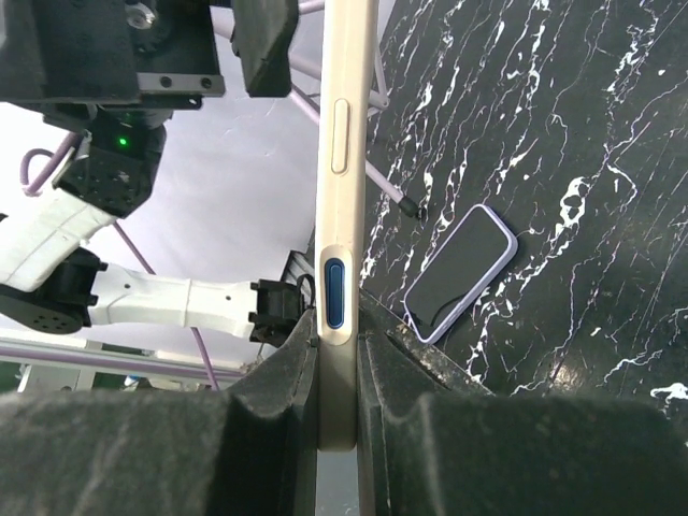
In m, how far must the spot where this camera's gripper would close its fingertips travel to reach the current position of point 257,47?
0.125

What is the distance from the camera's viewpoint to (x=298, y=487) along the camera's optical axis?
0.222 feet

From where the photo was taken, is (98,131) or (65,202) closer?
(98,131)

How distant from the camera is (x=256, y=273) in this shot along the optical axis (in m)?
0.890

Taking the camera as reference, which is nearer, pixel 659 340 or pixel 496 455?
pixel 496 455

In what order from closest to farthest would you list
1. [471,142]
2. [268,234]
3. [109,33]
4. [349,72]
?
[349,72] → [109,33] → [471,142] → [268,234]

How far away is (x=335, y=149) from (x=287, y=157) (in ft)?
2.518

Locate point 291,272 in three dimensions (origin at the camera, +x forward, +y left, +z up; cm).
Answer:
(89.9, 11.2, -2.2)

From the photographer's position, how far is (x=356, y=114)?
100 mm

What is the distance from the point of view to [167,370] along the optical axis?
849 mm

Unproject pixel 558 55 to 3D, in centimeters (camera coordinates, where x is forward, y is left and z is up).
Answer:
(40.7, -20.9, 20.2)

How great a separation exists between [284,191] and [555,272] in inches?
23.92

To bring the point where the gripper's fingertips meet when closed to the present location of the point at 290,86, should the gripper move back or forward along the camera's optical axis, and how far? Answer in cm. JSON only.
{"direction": "forward", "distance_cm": 6.2}

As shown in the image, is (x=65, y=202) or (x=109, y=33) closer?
(x=109, y=33)

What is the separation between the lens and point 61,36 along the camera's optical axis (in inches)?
7.29

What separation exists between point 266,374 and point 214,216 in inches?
30.70

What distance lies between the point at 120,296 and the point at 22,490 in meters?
0.527

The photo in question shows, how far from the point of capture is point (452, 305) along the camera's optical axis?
440 mm

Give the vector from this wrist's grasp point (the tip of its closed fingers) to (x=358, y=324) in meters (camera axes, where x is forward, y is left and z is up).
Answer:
(-0.026, -0.006, 0.002)

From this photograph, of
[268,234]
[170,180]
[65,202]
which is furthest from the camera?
[268,234]

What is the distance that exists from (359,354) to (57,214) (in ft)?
1.211

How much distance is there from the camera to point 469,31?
21.52 inches

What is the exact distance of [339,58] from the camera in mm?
97

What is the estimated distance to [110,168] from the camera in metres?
0.316

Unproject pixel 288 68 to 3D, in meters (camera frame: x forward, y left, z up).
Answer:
(0.190, 0.025, 0.088)

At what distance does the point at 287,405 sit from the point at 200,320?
50.2 cm

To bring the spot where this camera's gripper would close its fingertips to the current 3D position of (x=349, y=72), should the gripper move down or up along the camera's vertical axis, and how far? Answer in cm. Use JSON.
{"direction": "up", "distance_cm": 6.4}
